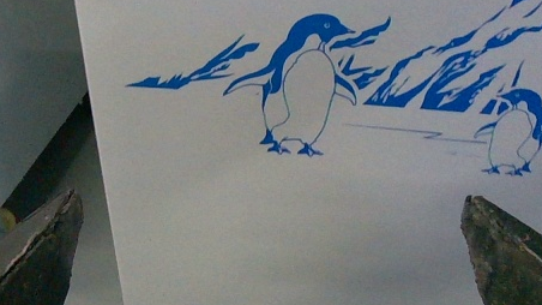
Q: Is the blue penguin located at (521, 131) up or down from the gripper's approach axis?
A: To aim directly at the blue penguin located at (521, 131), the end effector must shift, in its own frame, down.
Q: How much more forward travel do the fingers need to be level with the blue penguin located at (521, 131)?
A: Along where the gripper points, the separation between its tips and the blue penguin located at (521, 131) is 21.1 centimeters.
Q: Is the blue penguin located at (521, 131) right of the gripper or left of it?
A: In this image, the blue penguin located at (521, 131) sits on the gripper's right.
